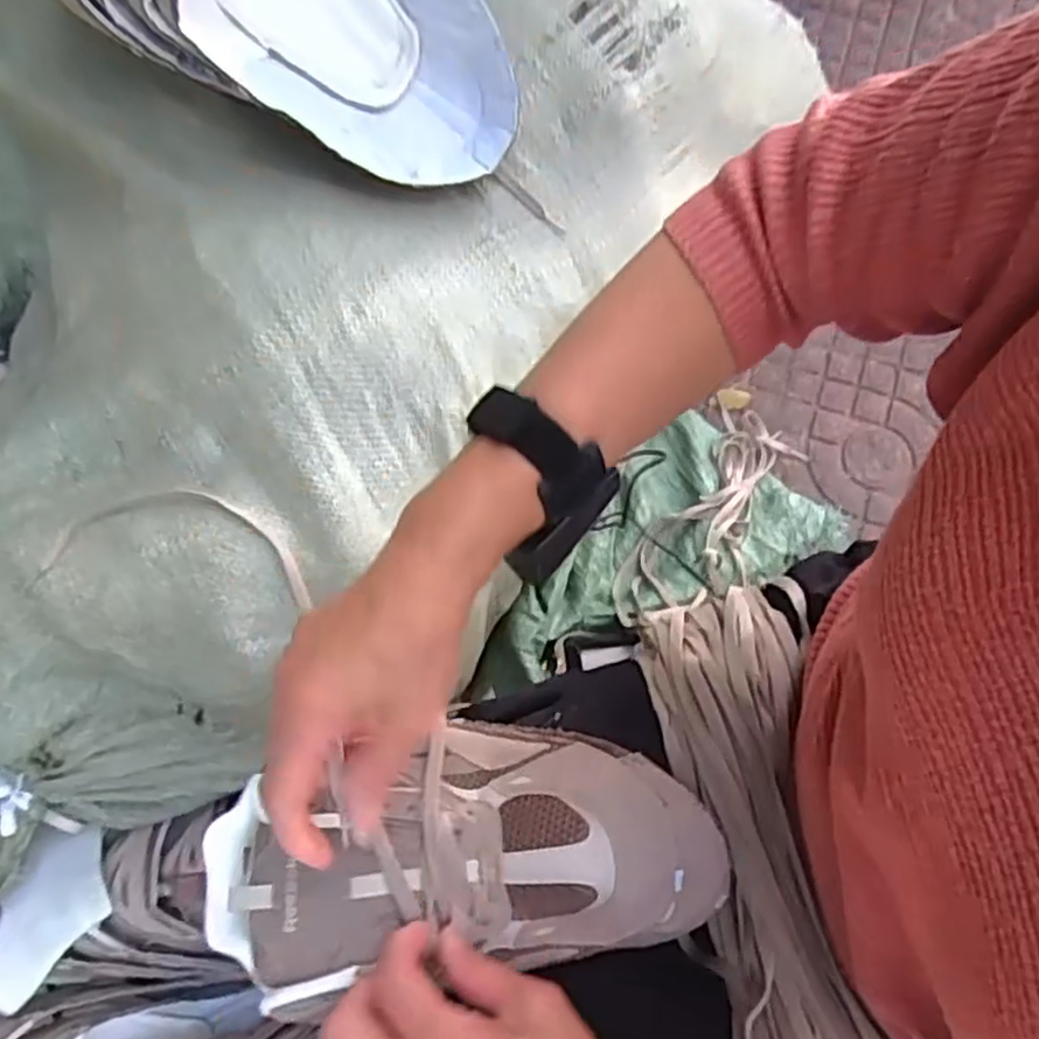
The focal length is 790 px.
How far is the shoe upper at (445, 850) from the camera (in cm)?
41.4
